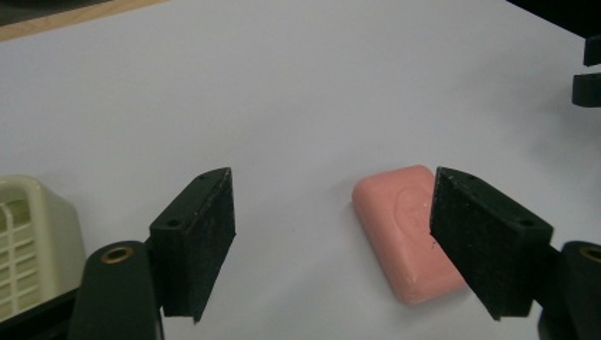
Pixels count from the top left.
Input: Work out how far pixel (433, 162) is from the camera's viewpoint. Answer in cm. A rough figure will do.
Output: 24 cm
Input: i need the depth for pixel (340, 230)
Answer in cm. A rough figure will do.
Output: 20 cm
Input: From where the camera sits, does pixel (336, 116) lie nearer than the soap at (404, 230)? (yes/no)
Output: no
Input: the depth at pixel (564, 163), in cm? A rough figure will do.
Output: 24 cm
